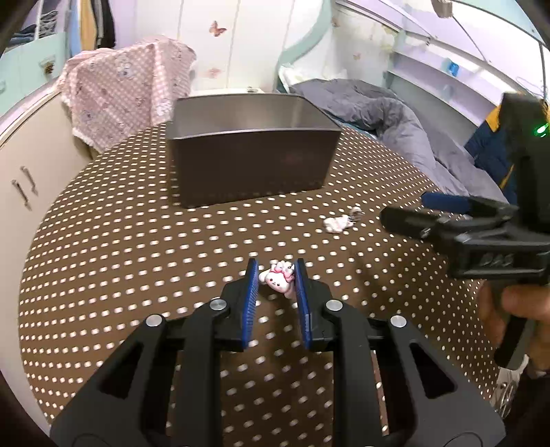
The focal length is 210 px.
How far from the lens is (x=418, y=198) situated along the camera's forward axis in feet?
0.785

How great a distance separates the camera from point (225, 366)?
96 mm

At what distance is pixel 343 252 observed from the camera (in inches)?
6.45

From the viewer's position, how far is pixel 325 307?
7.6 cm

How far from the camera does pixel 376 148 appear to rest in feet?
1.024

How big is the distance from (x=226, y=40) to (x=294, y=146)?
155.5 cm

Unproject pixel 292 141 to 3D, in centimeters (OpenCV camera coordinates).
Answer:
(1.2, -5.5, 15.6)

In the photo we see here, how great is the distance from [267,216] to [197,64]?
1572 millimetres

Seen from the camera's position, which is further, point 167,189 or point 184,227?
point 167,189

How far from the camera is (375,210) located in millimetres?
206

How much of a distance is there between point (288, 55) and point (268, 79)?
263mm

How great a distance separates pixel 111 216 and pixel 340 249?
0.663 ft

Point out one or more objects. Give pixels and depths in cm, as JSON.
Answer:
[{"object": "brown polka-dot table", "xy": [138, 261], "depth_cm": 12.9}, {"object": "pink-and-white cat charm", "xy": [279, 279], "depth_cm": 12.1}, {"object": "dark metal box", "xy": [253, 164], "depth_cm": 16.2}]

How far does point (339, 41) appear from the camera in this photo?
1294 millimetres

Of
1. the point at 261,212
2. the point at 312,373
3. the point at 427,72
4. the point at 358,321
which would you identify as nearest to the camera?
the point at 358,321

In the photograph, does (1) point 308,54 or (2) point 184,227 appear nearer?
(2) point 184,227

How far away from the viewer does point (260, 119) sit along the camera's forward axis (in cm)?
22.7

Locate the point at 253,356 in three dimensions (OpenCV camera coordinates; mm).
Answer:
(-14, 84, 103)
